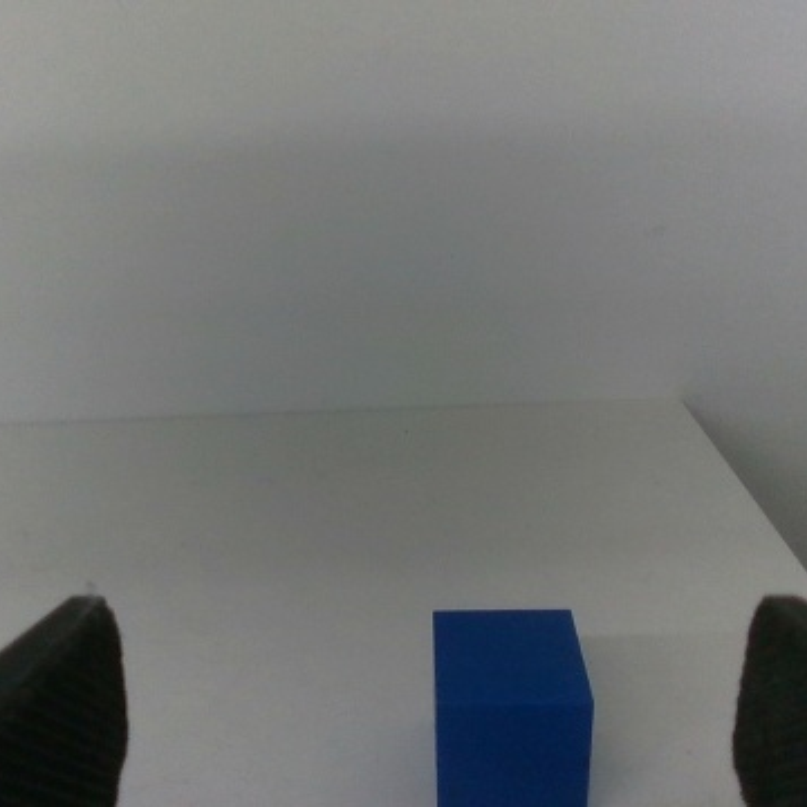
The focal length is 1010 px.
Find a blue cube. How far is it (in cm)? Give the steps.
Location: (514, 705)
Edges: (436, 708), (592, 708)
Span in pixels = 592 - 436 = 156 px
Real span: about 4.9 cm
Distance from the camera = focal length * real span / span in pixels = 1010 * 4.9 / 156 = 31.7 cm
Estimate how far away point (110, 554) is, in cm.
51.4
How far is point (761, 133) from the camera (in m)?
0.598
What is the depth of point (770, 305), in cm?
64.2
